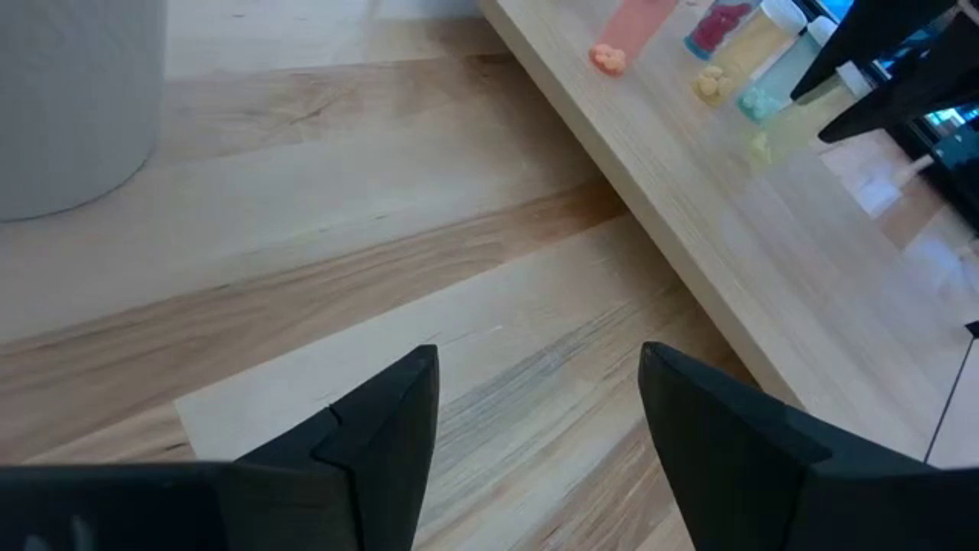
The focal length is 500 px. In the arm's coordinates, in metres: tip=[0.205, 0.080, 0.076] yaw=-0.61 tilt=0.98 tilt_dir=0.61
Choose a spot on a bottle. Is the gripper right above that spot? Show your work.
Bottle: at (773, 28)
Where the gripper would land: (408, 451)
Error right in the picture ~ 0.152 m
Error up in the picture ~ 0.216 m
Picture right, in the arm's axes = (cos(yaw), sin(yaw)) = (cos(-0.61), sin(-0.61)) = (0.820, -0.573)
Picture up, in the arm's axes = (-sin(yaw), cos(yaw)) = (0.573, 0.820)
Move = error right * picture right + error up * picture up = 0.152 * (0.820, -0.573) + 0.216 * (0.573, 0.820) = (0.248, 0.090) m
Target = tip + move = (0.205, 0.080) + (0.248, 0.090) = (0.453, 0.170) m
Distance to move = sqrt(0.248**2 + 0.090**2) = 0.264 m
Lined up (within 0.02 m)? 0.264 >= 0.02, so no
